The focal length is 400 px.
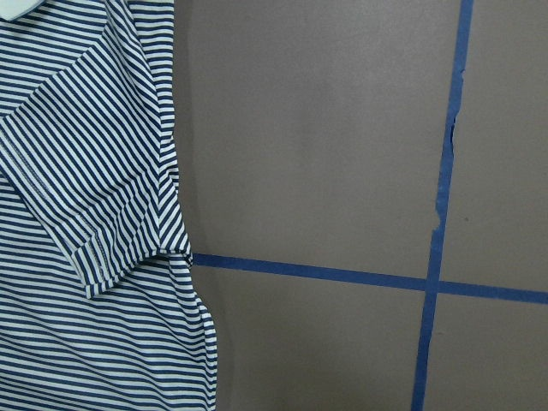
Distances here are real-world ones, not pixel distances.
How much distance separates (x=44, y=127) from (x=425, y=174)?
312mm

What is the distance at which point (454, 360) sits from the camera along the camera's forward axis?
0.324 m

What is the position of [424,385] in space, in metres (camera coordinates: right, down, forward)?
(0.122, 0.149, 0.324)

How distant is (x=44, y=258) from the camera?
12.66 inches

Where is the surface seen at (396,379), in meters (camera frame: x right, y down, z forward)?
(0.099, 0.144, 0.324)

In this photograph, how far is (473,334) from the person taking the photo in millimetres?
324

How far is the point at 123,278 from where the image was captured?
12.62 inches

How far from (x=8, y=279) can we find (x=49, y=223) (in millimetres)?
57

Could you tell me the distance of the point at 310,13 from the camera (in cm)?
32.3

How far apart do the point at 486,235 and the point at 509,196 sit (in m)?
0.037

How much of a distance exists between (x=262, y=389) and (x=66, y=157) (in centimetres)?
24.7

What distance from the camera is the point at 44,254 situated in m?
0.321

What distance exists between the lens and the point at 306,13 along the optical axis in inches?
12.70

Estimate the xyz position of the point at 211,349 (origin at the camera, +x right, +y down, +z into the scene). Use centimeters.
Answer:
(-5.0, 11.5, 31.2)

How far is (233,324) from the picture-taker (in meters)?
0.326

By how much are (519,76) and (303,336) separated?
27.5 centimetres

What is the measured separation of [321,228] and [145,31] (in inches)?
8.19

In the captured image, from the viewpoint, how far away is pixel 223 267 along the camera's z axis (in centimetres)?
32.6
